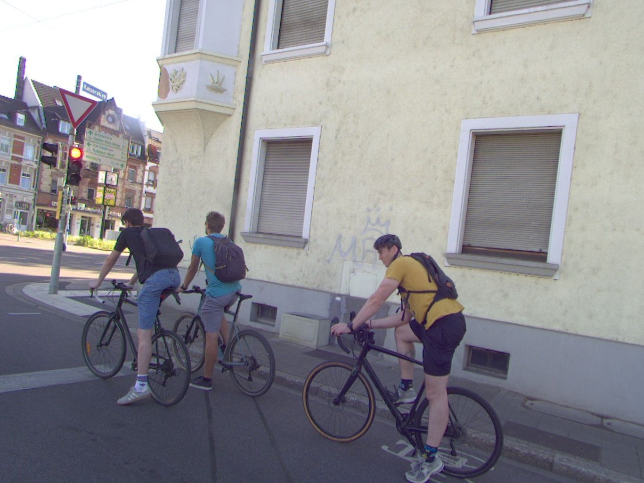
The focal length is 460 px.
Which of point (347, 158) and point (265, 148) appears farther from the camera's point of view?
point (265, 148)

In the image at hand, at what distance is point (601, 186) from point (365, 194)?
11.0ft

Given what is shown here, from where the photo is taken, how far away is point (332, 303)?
772cm

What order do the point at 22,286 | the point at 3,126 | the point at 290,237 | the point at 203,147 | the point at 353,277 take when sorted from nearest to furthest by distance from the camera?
the point at 353,277 → the point at 290,237 → the point at 203,147 → the point at 22,286 → the point at 3,126

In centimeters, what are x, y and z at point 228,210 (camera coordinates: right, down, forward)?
(-184, -57, 929)

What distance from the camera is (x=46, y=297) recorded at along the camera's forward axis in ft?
32.6

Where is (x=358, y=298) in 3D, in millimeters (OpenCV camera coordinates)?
(596, 899, 7490)

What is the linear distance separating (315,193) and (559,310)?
425 centimetres

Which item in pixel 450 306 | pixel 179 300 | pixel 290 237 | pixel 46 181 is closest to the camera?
pixel 450 306

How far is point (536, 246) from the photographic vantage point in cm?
629

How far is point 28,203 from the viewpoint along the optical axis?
5511 cm

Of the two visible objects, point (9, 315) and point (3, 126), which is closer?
point (9, 315)

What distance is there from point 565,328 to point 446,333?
330 centimetres

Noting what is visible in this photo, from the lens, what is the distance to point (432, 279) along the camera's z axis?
141 inches

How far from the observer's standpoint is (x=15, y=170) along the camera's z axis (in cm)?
5386

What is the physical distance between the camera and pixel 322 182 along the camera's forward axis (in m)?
8.11

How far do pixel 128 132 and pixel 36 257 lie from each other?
52.2 meters

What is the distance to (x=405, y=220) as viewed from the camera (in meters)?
7.22

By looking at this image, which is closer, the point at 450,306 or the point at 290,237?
the point at 450,306

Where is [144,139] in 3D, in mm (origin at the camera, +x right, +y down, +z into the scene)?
(-25558, -14145, 68750)

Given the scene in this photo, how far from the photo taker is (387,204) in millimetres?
7412

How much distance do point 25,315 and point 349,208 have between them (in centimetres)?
566

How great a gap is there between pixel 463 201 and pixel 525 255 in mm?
1122
